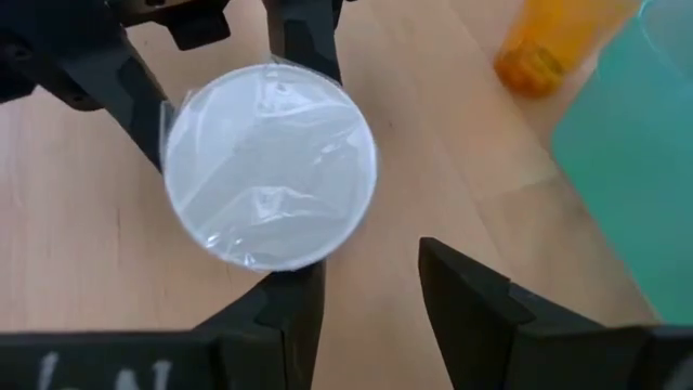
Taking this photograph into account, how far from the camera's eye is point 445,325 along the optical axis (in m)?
0.086

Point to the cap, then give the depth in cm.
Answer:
(270, 164), 7.3 cm

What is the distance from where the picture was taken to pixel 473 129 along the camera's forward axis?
0.598 feet

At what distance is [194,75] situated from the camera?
198 millimetres

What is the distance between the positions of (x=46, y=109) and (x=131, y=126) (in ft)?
0.450

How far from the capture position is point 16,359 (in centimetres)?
3.3

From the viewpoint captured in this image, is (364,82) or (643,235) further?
(364,82)

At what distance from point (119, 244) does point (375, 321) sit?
114mm

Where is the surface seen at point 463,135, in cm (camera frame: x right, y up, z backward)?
(6.1, 3.1, -18.0)

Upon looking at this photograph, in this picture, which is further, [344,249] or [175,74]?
[175,74]

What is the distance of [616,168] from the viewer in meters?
0.150

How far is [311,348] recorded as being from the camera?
0.242 ft

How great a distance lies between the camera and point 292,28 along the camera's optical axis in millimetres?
102

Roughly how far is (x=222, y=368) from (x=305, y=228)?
4.2 centimetres

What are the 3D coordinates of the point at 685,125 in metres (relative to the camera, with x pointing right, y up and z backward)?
(0.115, 0.024, -0.117)

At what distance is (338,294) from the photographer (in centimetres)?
14.4

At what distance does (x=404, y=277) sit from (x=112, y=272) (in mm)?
123
